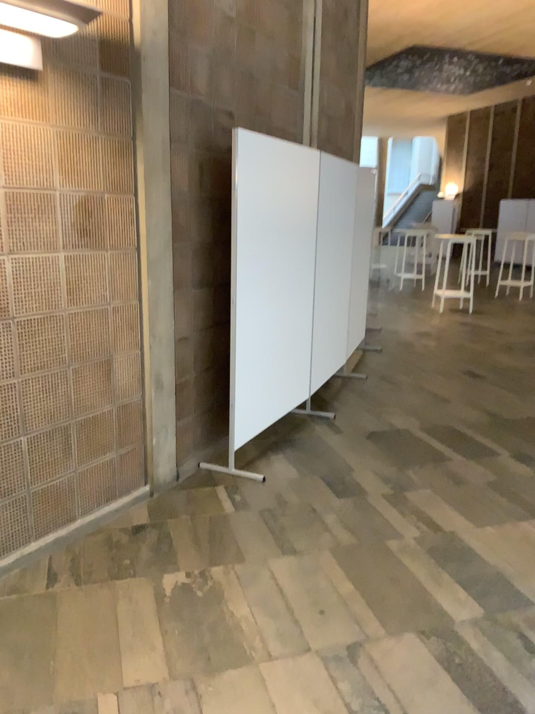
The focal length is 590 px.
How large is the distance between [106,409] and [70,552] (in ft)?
2.18

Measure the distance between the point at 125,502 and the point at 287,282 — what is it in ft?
5.82

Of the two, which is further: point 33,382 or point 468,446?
point 468,446

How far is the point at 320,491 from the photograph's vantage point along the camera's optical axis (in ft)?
11.0

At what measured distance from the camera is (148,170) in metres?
2.87

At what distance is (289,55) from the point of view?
4234mm

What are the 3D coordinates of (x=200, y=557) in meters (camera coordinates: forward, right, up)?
(2.67, -0.30, -0.91)

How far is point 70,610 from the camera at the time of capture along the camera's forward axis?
2301mm

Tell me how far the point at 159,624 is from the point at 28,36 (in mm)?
2262

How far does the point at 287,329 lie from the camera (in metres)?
4.11

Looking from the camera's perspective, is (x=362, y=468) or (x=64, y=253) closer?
(x=64, y=253)

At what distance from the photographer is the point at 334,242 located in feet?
15.5

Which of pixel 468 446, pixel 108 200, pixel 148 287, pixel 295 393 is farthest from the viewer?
pixel 295 393

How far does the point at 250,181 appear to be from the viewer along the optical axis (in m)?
3.24

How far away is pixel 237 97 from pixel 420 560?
2.74m

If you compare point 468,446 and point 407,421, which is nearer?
point 468,446

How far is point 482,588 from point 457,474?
115cm

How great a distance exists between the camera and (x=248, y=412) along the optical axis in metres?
3.63

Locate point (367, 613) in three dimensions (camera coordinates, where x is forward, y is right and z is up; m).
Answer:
(2.31, 0.39, -1.00)

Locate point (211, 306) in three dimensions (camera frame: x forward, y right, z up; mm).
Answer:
(3578, -342, 289)

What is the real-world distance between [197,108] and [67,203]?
3.54ft

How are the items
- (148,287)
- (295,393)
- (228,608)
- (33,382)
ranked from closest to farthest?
(228,608) → (33,382) → (148,287) → (295,393)

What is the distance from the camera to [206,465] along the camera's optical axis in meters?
3.61
